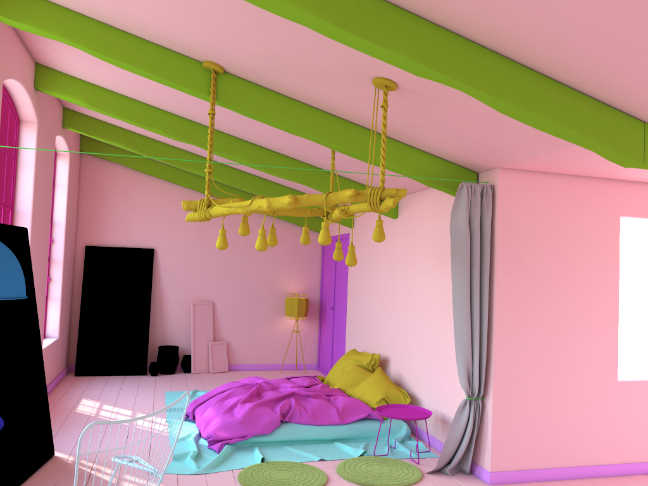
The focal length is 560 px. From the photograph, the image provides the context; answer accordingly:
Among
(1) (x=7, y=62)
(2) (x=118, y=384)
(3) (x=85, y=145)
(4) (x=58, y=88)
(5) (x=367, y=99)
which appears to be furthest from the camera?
(3) (x=85, y=145)

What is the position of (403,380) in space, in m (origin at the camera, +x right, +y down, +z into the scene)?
(1.00, 1.65, 7.07)

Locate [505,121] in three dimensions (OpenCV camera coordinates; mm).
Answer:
(1376, -969, 4258)

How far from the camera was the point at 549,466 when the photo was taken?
5323 mm

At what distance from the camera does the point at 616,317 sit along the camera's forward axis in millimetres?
5588

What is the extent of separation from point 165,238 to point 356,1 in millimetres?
7845

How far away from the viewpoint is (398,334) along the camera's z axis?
23.9 feet

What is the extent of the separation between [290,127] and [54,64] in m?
3.05

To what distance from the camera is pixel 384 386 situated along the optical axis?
267 inches

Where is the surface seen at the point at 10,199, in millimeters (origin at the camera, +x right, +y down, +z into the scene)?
(-3601, -580, 6445)

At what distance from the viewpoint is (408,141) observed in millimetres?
5297

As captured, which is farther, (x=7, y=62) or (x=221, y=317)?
(x=221, y=317)

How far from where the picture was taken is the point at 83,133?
8167mm

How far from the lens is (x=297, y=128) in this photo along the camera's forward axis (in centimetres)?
509

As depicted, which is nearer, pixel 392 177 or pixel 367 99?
pixel 367 99

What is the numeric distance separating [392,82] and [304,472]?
3525 millimetres

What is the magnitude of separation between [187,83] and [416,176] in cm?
226

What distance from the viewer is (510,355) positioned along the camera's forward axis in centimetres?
524

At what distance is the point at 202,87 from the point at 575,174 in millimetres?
3630

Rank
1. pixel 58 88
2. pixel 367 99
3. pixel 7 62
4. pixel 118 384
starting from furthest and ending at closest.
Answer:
1. pixel 118 384
2. pixel 58 88
3. pixel 7 62
4. pixel 367 99

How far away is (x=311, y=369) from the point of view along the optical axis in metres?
10.9

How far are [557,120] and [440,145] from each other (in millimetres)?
1740

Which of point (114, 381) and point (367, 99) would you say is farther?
point (114, 381)
